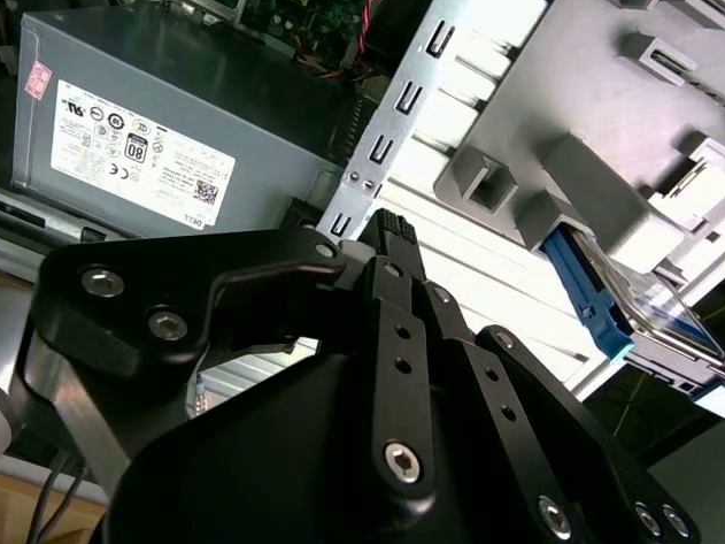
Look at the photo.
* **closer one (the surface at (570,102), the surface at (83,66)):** The surface at (83,66)
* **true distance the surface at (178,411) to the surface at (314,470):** 24 millimeters
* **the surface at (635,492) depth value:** 83 millimeters
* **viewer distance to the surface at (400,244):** 147 millimeters
